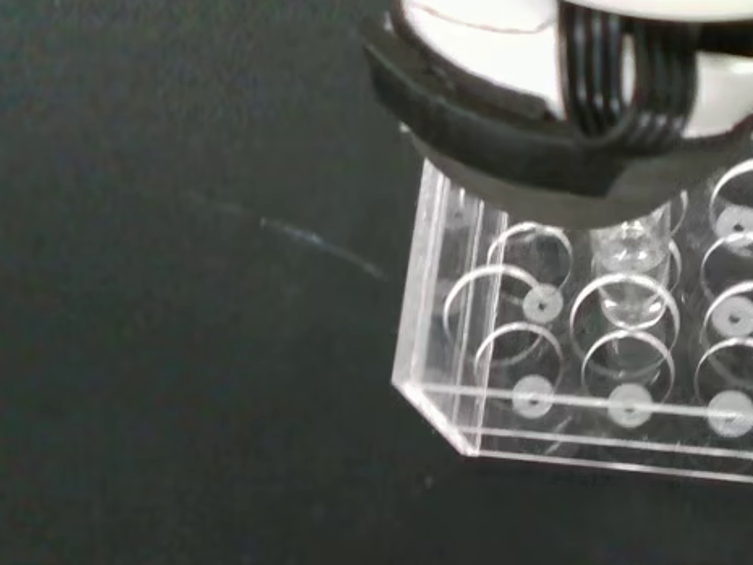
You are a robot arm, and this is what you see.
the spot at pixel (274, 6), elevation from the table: 0.0 cm
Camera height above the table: 24.2 cm
